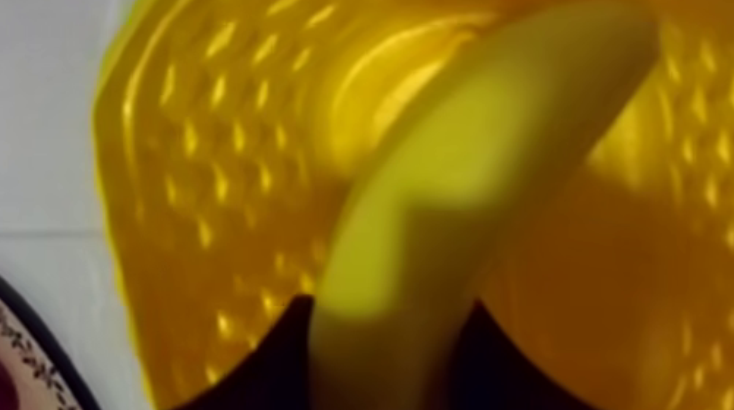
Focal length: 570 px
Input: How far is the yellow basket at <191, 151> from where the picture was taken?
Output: Roughly 16 cm from the viewpoint.
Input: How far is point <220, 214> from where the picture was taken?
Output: Roughly 17 cm from the viewpoint.
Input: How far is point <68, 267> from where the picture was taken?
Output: Roughly 28 cm from the viewpoint.
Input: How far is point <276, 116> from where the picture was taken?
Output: Roughly 19 cm from the viewpoint.
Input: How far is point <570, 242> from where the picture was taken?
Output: Roughly 20 cm from the viewpoint.
